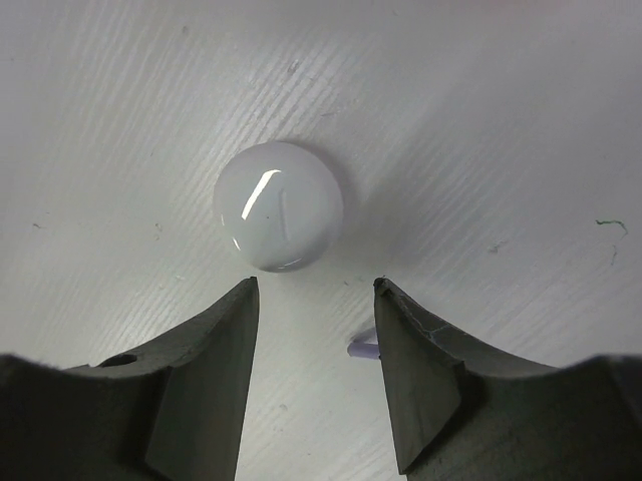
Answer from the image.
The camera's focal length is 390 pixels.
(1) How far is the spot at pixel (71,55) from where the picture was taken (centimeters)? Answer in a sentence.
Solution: The depth of the spot at pixel (71,55) is 15.5 cm.
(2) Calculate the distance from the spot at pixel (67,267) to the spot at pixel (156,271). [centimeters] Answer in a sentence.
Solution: The Euclidean distance from the spot at pixel (67,267) to the spot at pixel (156,271) measures 5.0 cm.
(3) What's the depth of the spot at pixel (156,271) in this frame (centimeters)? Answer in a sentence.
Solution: The distance between the lens and the spot at pixel (156,271) is 18.1 cm.
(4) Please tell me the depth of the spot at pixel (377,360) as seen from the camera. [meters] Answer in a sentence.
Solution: The spot at pixel (377,360) has a depth from the camera of 0.172 m.
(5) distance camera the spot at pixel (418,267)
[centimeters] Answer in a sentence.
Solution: The distance between the lens and the spot at pixel (418,267) is 15.3 cm.
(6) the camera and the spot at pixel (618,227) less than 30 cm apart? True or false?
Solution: True.
